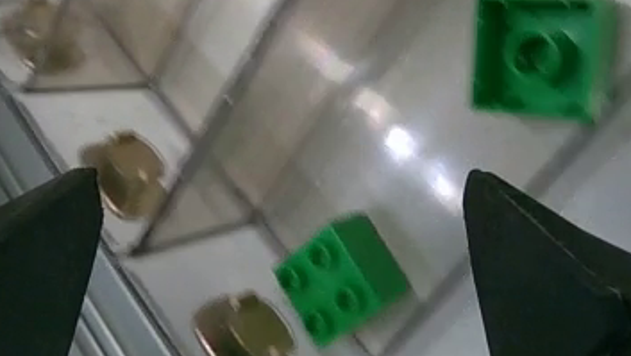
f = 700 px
In the photo, does the small green lego @ (x=340, y=279) appear to the left of the hand?
nope
Distance of the small green lego @ (x=340, y=279) from the lens in m?
0.22 meters
